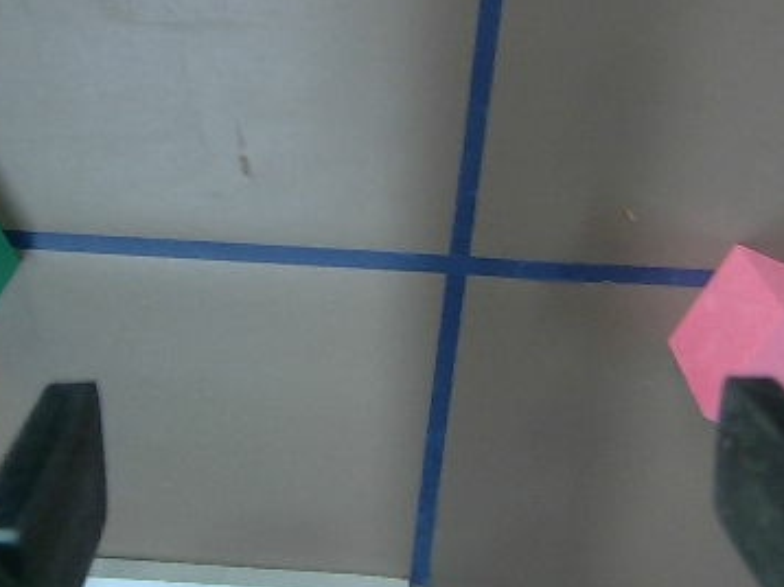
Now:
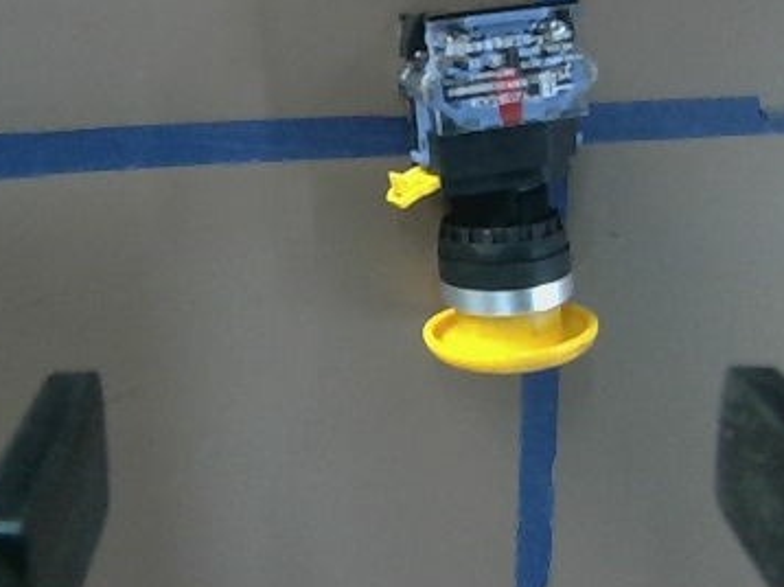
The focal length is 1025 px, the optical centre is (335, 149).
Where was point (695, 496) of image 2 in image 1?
out of view
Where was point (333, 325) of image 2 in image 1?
out of view
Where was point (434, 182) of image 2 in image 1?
out of view
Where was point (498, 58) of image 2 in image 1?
out of view
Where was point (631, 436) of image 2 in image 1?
out of view
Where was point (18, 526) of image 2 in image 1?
on the gripper
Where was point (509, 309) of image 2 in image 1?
out of view
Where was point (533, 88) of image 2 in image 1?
out of view
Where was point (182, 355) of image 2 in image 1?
out of view
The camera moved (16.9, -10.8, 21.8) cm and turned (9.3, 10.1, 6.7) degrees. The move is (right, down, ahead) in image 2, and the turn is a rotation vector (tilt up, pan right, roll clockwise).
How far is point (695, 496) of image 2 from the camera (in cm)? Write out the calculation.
In image 1: out of view, so can't triangulate
Estimated depth ~ 27.0 cm
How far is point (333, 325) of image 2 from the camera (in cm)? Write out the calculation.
In image 1: out of view, so can't triangulate
Estimated depth ~ 24.4 cm
